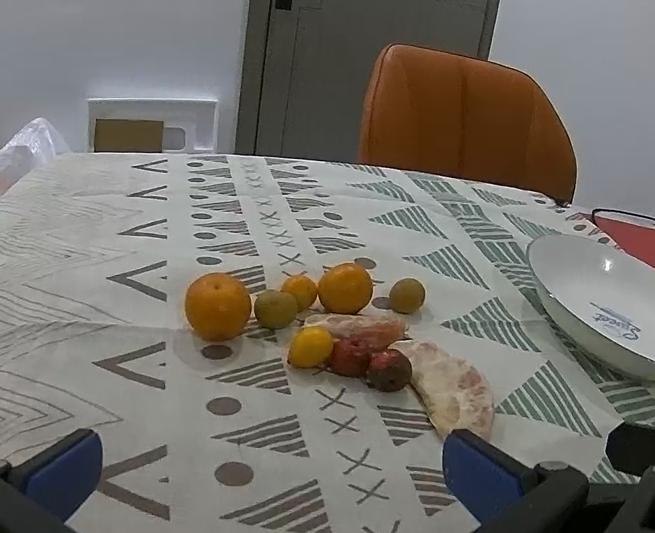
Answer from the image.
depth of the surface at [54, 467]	97 millimetres
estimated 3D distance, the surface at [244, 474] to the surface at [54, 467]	143 millimetres
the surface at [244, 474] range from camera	228 millimetres
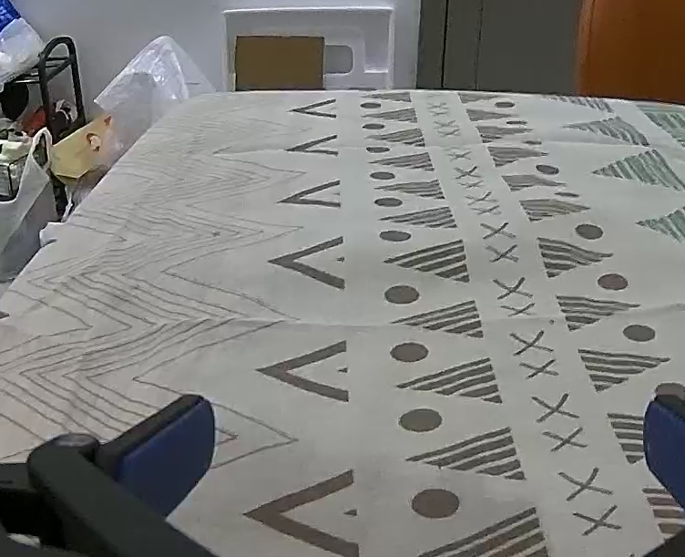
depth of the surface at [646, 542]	229 millimetres
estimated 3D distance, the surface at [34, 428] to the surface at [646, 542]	266 millimetres
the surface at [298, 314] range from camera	358 millimetres
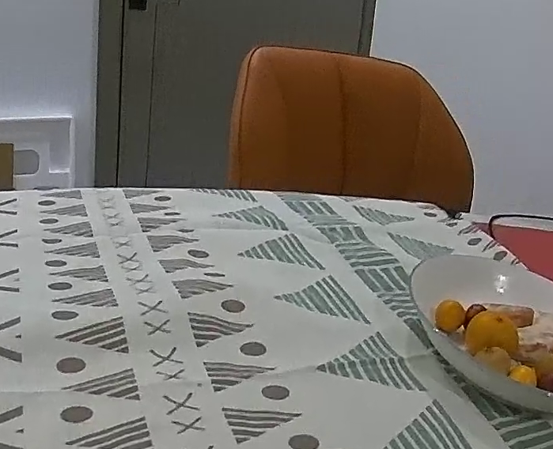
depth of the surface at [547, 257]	704 millimetres
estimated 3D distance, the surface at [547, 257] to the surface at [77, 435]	624 millimetres
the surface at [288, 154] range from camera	912 millimetres
